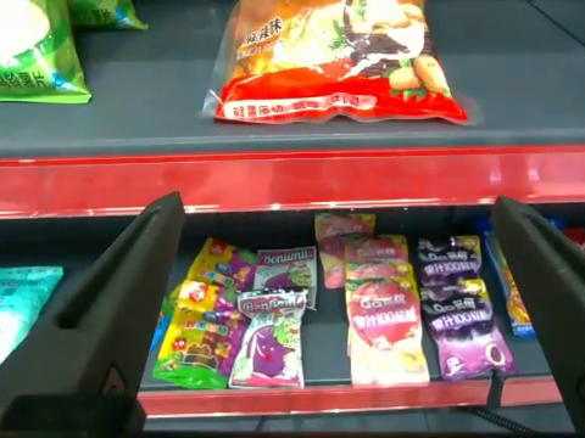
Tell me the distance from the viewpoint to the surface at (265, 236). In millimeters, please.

about 750 mm

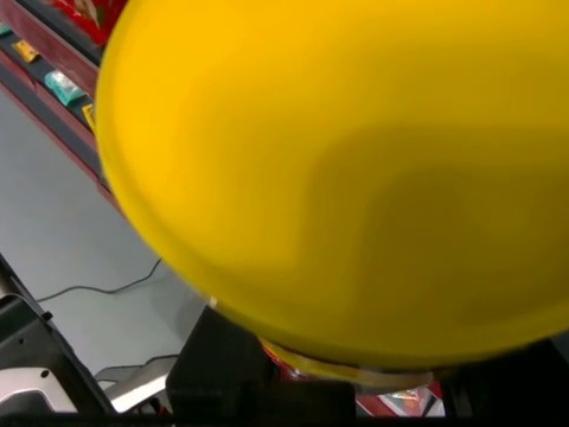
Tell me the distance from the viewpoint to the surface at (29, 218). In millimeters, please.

about 1482 mm

